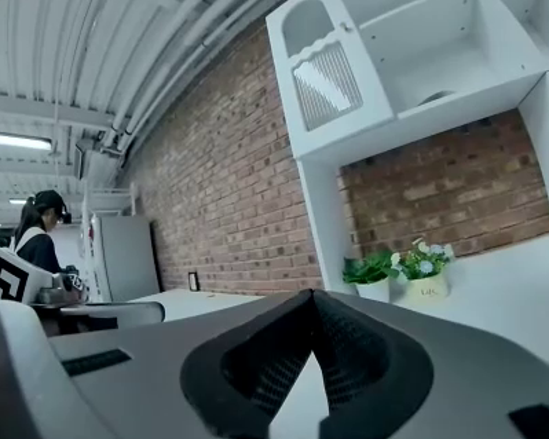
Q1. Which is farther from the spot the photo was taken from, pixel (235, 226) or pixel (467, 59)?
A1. pixel (235, 226)

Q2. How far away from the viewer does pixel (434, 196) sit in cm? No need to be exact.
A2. 59 centimeters

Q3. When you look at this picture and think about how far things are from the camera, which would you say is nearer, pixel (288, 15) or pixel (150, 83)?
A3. pixel (288, 15)

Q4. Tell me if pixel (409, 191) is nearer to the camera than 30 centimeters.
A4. no

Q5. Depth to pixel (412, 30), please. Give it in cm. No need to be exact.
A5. 40 centimeters

